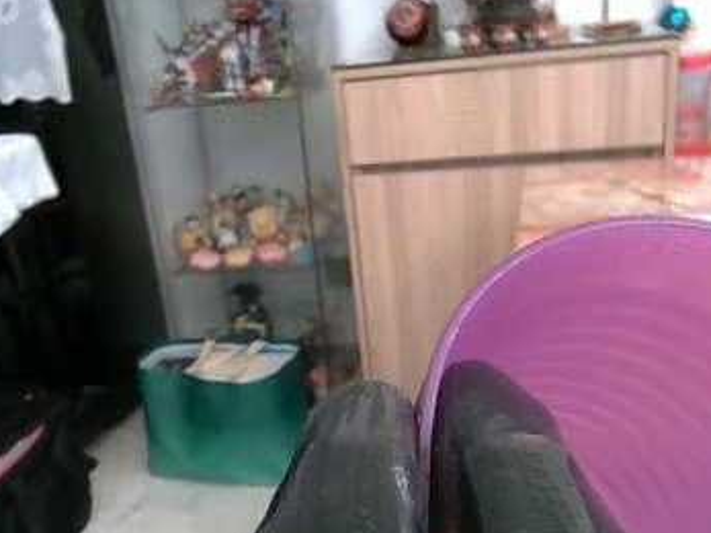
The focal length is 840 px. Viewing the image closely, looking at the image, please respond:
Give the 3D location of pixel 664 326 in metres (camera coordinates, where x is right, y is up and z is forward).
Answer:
(0.049, -0.010, 0.131)

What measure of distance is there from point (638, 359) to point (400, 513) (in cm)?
8.1

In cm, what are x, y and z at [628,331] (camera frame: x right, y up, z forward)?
(4.3, -1.0, 13.2)

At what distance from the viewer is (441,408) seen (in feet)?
0.29

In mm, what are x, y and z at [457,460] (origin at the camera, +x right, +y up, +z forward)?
(9, -18, 75)

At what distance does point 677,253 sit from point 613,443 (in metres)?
0.04

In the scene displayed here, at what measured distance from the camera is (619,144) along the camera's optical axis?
134.7 cm

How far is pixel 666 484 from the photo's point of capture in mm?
137

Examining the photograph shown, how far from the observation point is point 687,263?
0.407 feet

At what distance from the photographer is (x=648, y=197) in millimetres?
1016

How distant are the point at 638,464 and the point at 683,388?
0.01 metres

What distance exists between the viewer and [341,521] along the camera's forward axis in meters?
0.06

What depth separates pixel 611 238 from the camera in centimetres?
12.0

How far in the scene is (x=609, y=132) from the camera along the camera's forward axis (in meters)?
1.35

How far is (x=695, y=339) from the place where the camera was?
131 millimetres

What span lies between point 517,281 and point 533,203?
3.062 ft
